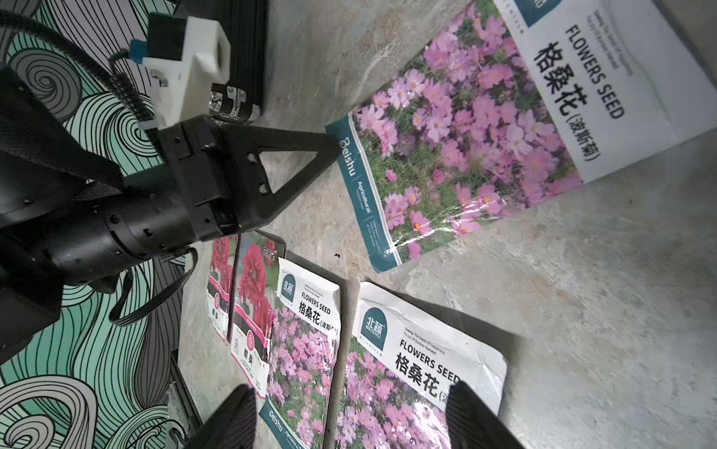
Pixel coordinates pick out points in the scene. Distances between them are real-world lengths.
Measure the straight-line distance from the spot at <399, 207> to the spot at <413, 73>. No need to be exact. approx. 3 in
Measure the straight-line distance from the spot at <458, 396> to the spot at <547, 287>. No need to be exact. approx. 3 in
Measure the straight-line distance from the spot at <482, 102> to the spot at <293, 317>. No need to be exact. approx. 9 in
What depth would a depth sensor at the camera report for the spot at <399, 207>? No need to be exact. approx. 8 in
